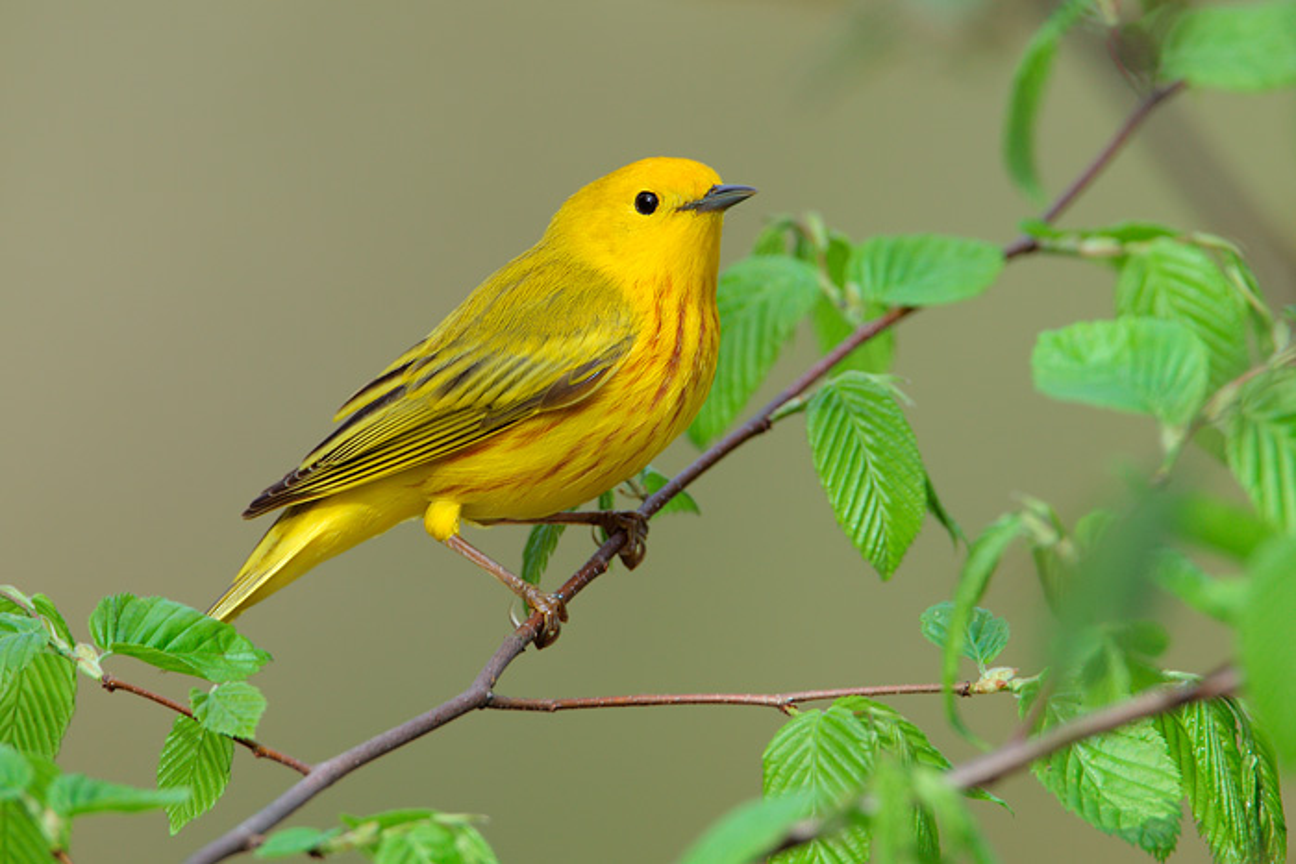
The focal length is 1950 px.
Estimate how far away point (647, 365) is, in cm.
42.5
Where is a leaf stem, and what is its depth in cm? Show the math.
Pixel: (189, 715)
Endpoints: (104, 676), (310, 772)
Span in the image = sqrt((310 - 104)**2 + (772 - 676)**2) = 227 px
Actual span ~ 3.3 cm
Depth = focal length * actual span / span in the image = 1950 * 3.3 / 227 = 28.3 cm
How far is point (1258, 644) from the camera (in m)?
0.21
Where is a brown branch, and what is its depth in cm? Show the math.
Pixel: (713, 700)
Endpoints: (487, 707), (976, 692)
Span in the image = sqrt((976 - 487)**2 + (707 - 692)**2) = 489 px
Actual span ~ 7.6 cm
Depth = focal length * actual span / span in the image = 1950 * 7.6 / 489 = 30.3 cm
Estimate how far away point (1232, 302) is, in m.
0.31
